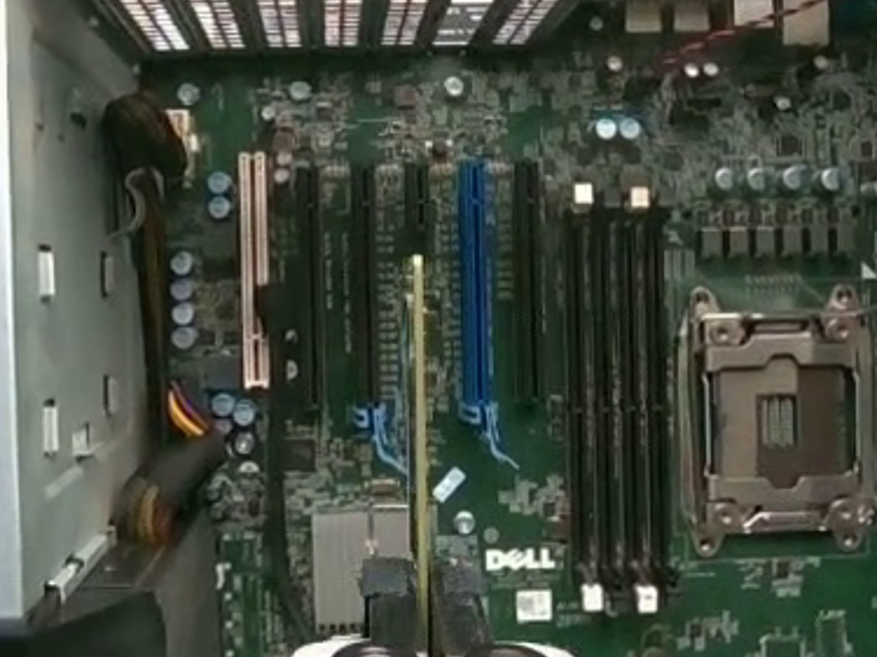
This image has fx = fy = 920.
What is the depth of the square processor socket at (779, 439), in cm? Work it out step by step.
True size ≈ 8.3 cm
Edge pixels: (774, 313), (783, 531)
Size in pixels = √((783 − 774)² + (531 − 313)²) = 218 px
Depth = focal length × true size ÷ size in pixels = 920 × 8.3 ÷ 218 = 35.0 cm
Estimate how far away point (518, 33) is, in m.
0.32
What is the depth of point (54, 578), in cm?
22.4
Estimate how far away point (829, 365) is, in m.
0.35
